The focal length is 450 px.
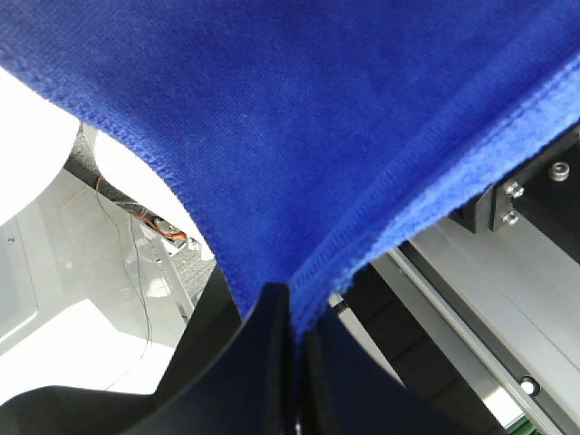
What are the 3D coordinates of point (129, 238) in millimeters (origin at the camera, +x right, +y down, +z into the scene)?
(-394, 101, 1110)

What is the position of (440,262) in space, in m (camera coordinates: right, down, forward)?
(0.124, 0.053, 0.365)

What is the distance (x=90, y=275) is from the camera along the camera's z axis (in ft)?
2.672

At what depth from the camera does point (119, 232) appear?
1.071 meters

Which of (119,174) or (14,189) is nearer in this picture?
(14,189)

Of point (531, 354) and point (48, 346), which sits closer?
point (531, 354)

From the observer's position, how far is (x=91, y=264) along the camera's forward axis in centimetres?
84.6

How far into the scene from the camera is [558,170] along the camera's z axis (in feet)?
0.800

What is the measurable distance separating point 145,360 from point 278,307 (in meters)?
0.862

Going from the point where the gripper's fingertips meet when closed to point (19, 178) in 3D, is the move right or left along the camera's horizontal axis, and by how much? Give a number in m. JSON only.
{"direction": "left", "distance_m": 0.078}

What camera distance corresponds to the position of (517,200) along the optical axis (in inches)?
10.04

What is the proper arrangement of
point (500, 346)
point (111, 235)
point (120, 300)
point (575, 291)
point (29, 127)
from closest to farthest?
point (29, 127), point (575, 291), point (500, 346), point (120, 300), point (111, 235)

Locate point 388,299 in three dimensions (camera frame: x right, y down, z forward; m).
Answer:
(0.078, 0.079, 0.349)

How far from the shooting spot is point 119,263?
0.964 metres

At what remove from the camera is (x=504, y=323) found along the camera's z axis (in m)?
0.332

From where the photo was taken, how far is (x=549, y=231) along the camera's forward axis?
24.6 centimetres

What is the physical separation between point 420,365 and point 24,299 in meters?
0.608

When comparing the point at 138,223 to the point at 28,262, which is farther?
the point at 138,223

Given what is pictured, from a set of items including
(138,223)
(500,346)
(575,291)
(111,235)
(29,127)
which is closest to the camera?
(29,127)

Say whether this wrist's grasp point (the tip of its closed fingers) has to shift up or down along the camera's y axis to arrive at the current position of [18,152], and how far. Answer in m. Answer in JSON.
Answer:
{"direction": "up", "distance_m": 0.044}

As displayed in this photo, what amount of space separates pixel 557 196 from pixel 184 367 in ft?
0.767

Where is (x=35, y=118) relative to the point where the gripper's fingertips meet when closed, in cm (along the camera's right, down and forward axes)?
(-6.8, -5.3, 0.0)

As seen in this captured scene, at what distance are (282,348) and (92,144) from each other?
13.29 inches

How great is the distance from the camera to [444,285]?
1.257ft

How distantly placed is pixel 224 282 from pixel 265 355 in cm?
22.6

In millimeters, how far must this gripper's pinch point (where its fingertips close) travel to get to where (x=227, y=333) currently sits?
170

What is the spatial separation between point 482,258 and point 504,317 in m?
0.045
